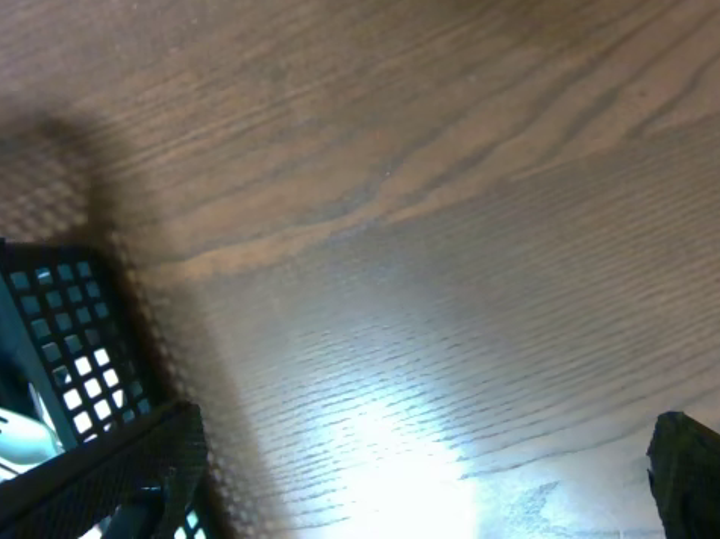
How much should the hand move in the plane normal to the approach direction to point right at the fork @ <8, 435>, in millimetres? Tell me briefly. Move 244 millimetres left and 138 millimetres down.
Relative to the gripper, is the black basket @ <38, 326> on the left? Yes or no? Yes.
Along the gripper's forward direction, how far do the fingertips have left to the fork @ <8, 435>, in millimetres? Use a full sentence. The along-axis distance from the fingertips to the fork @ <8, 435> works out to 144 millimetres.
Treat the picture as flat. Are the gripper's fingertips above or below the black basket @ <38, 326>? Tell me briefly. The gripper's fingertips appear below the black basket @ <38, 326> in the picture.
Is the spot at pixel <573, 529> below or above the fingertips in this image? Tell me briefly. The spot at pixel <573, 529> appears below the fingertips in the image.
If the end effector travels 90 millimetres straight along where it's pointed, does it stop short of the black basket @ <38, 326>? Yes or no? Yes.
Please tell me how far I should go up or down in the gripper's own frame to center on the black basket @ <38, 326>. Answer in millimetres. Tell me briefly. It's 52 millimetres down in the gripper's frame.
